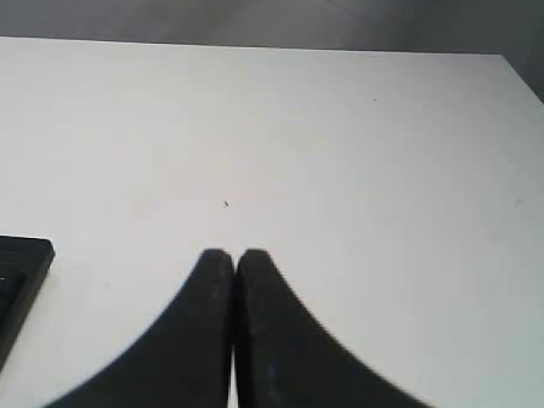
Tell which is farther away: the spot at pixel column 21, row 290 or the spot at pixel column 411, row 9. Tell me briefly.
the spot at pixel column 411, row 9

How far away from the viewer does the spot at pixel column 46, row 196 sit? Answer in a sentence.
It's about 0.434 meters away.

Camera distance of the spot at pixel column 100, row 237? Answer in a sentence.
I'd estimate 0.403 meters.

